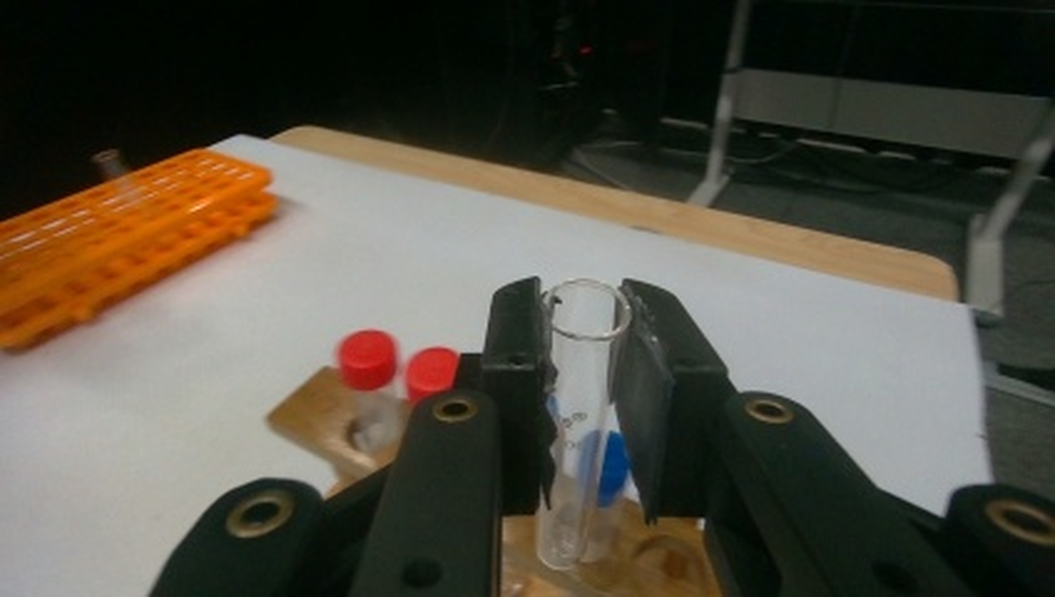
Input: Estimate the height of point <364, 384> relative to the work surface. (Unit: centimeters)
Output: 12.4 cm
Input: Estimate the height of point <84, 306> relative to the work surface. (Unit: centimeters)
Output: 1.7 cm
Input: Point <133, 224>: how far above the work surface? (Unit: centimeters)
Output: 4.8 cm
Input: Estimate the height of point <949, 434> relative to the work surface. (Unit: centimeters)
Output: 0.0 cm
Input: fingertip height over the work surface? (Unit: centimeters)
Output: 17.9 cm
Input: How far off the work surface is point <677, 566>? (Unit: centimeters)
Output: 8.8 cm
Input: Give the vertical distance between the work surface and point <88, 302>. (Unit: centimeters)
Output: 1.7 cm
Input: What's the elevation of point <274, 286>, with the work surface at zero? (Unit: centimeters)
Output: 0.0 cm
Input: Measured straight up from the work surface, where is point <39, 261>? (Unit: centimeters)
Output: 4.7 cm
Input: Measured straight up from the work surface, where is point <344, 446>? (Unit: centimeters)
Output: 8.6 cm
